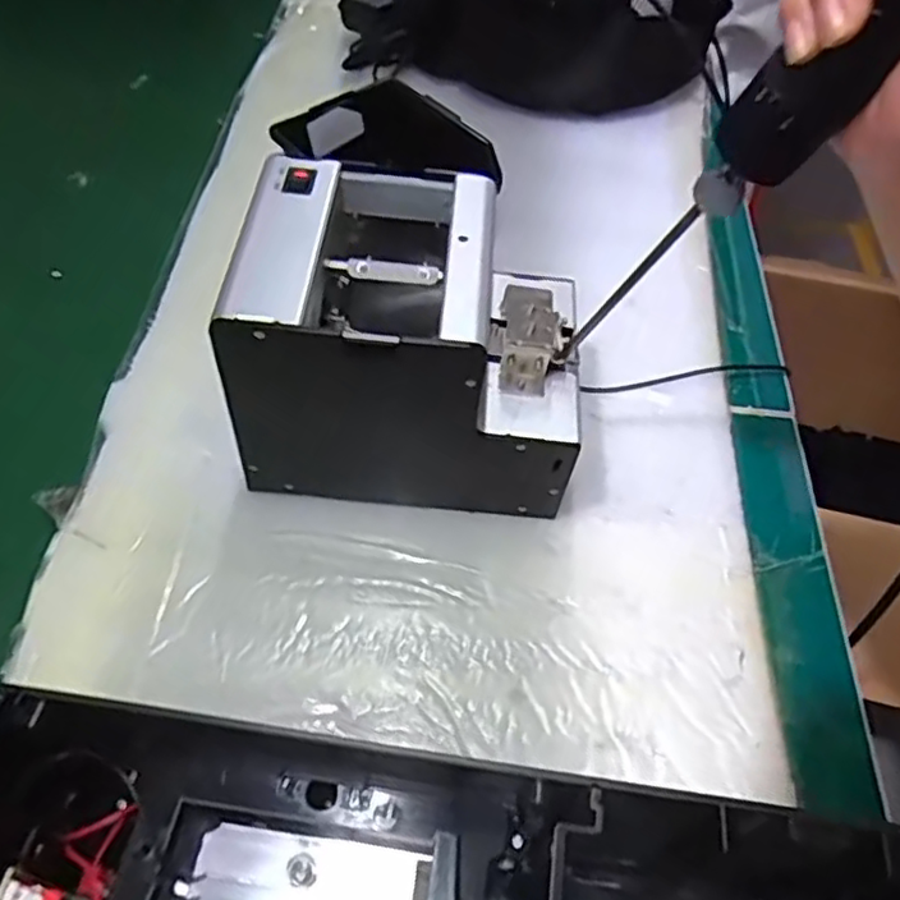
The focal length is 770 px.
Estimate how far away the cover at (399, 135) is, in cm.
59.1
